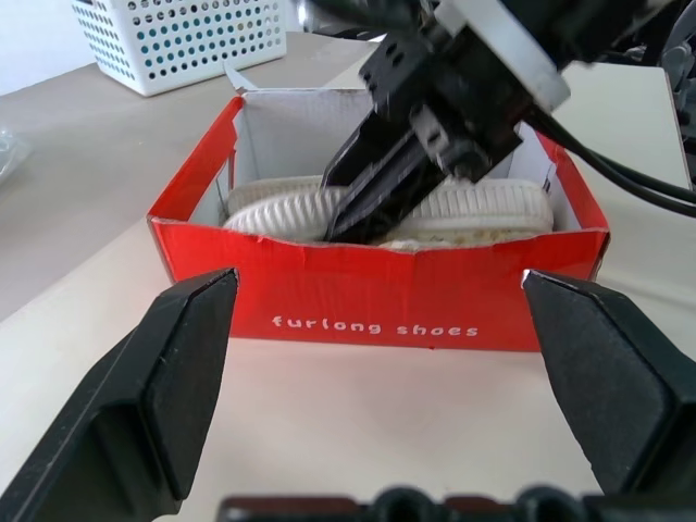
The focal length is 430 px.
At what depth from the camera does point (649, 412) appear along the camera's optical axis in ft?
0.205

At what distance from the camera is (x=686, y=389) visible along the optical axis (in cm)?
5.9

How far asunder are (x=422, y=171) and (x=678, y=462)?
0.137 meters

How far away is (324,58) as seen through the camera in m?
0.570

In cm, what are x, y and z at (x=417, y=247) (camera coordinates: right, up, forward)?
(2.8, 0.7, 17.2)

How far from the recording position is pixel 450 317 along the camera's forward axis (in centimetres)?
19.3

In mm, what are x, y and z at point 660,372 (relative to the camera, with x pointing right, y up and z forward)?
(46, -16, 62)

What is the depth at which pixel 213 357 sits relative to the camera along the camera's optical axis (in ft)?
0.282

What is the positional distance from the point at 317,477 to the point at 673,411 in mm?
139

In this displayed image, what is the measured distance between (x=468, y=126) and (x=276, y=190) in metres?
0.123

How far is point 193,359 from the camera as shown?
0.074 m

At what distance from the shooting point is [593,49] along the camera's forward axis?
135 millimetres

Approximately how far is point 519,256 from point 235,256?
11.4 cm

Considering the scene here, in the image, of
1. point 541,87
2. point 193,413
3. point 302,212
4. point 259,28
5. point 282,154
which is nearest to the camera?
point 193,413

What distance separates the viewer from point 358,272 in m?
0.177

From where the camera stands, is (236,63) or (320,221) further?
(236,63)

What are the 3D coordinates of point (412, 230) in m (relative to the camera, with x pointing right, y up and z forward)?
(0.033, 0.017, 0.211)

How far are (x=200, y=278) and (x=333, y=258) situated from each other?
8.8cm

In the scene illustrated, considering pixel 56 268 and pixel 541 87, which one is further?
pixel 56 268

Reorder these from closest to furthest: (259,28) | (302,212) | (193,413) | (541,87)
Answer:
1. (193,413)
2. (541,87)
3. (302,212)
4. (259,28)

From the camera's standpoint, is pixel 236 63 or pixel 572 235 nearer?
pixel 572 235

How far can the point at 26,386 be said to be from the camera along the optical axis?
21.0 centimetres

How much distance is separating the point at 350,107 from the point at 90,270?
0.198 metres
